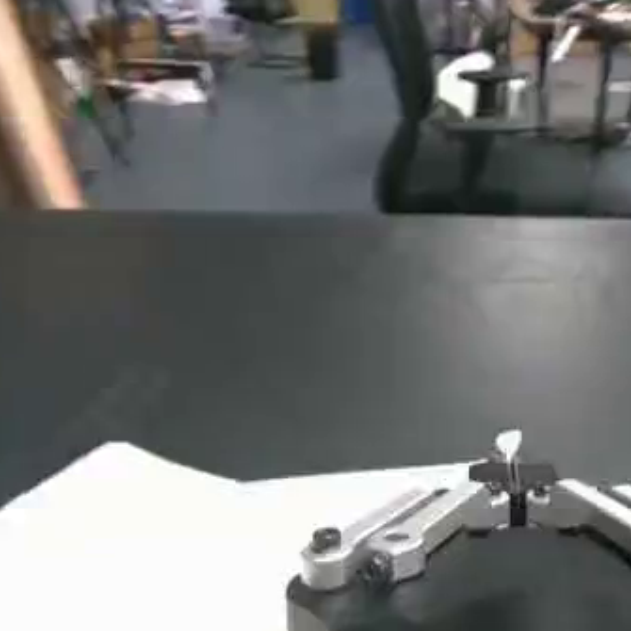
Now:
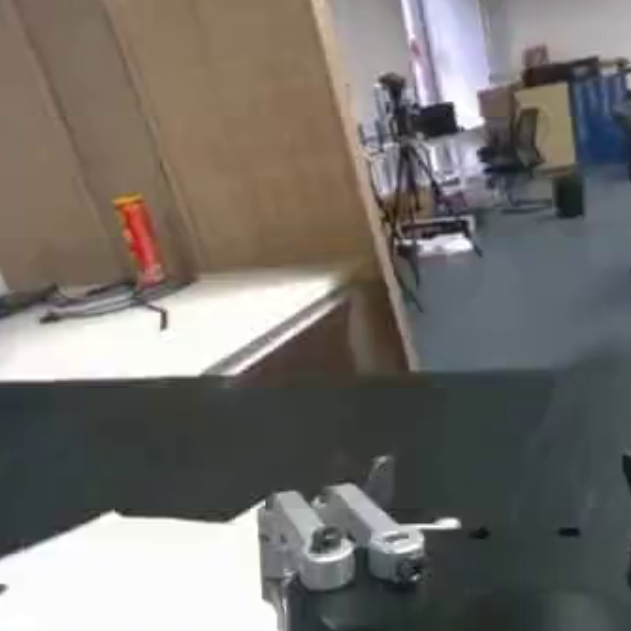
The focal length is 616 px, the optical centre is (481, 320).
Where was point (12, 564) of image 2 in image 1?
out of view
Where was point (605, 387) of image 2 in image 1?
[218, 228]
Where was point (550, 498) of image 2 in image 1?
[56, 373]
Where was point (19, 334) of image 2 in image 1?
out of view
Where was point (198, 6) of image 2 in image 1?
out of view
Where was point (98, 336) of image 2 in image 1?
out of view
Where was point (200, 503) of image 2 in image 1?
out of view
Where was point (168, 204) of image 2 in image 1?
out of view
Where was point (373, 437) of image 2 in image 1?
out of view
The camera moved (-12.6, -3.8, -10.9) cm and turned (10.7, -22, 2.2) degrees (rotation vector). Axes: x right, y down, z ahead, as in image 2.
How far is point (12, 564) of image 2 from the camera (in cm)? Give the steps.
Match in image 1: out of view, so can't triangulate
Depth: about 46.7 cm
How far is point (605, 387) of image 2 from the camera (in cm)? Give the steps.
Match in image 1: (218, 228)
Lens distortion: small
Without the rotation = (218, 228) rotated by (-10.7, 22, -2.2) degrees = (470, 353)
Disparity in x = 470 - 605 = -135 px
Pixels from centre = 470 - 481 = -11 px
Depth = (focal length * move right - pixels from centre * move ahead) / disparity = (616 * (-12.6) - (-11) * (-10.9)) / (-135) = (-7761.6 - 119.9) / (-135) = -7881.5 / (-135) = 58.4 cm
